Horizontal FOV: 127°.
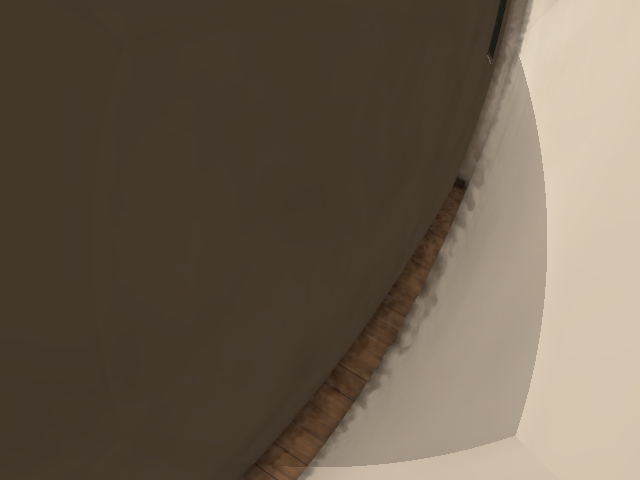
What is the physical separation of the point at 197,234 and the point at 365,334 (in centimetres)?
149.2

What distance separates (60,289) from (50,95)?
0.10m

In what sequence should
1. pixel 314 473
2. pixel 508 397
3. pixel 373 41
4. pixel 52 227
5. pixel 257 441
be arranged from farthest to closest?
pixel 257 441 → pixel 314 473 → pixel 373 41 → pixel 52 227 → pixel 508 397

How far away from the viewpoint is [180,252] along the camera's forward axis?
18.3 centimetres

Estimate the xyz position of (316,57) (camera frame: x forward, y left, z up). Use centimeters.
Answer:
(20.1, 0.3, 14.7)

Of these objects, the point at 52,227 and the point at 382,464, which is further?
the point at 382,464

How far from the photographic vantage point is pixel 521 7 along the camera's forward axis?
1863mm

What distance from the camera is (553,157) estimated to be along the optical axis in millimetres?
111

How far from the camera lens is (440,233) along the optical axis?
96.81 inches

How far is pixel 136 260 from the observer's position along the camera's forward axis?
15.2cm

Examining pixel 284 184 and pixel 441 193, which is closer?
pixel 284 184

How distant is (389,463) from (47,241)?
20.3cm

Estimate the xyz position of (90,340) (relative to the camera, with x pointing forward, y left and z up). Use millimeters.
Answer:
(137, 147, -64)

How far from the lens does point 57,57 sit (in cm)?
6.4

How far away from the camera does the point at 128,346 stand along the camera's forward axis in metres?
0.17

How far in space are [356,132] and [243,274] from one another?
0.21 meters

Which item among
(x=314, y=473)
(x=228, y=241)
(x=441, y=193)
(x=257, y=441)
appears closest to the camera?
(x=228, y=241)

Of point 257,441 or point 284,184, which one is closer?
point 284,184

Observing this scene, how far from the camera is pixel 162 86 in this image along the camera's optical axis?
0.379 ft

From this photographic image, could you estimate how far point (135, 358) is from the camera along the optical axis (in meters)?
0.18

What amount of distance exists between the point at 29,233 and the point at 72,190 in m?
0.03

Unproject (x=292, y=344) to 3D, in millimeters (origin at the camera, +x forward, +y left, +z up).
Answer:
(517, 52, -196)

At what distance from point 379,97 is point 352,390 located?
1.31m
